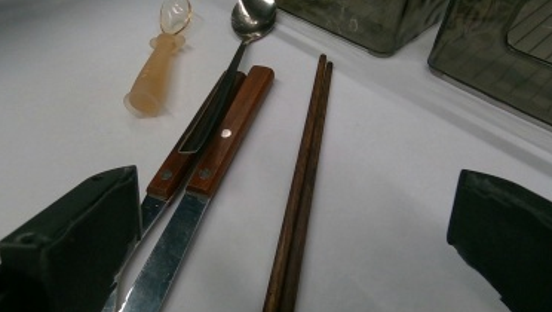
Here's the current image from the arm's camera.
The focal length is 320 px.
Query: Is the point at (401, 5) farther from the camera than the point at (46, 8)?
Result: no
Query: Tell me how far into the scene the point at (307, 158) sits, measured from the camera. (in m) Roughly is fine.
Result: Close to 0.17 metres.
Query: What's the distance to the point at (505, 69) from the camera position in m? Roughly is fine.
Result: Somewhere near 0.18 metres.
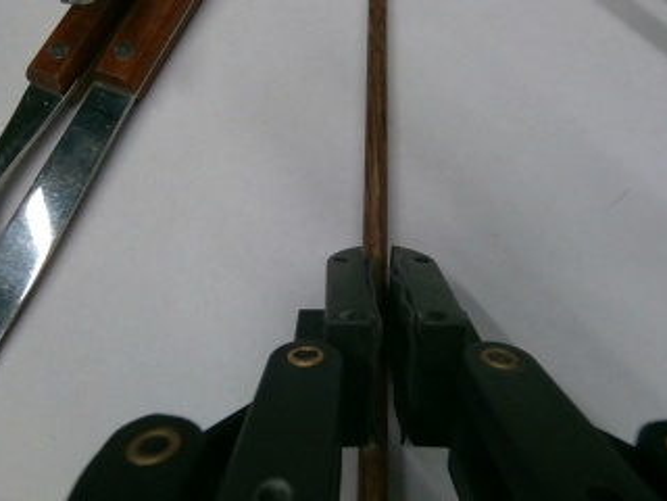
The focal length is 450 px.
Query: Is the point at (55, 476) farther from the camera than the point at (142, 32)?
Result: no
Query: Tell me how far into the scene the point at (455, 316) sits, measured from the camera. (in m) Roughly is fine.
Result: Close to 0.07 metres.
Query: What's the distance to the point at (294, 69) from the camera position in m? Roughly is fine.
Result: Somewhere near 0.13 metres.
